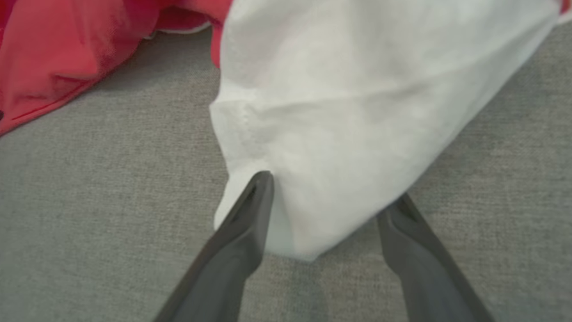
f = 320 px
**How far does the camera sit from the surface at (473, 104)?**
Depth: 2.9 in.

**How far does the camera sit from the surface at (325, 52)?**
Depth: 3.5 in.

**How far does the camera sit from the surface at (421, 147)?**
Depth: 3.0 in.

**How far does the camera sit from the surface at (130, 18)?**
Depth: 5.2 in.

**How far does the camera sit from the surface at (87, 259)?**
Depth: 6.4 in.

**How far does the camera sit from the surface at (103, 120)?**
Depth: 7.2 in.

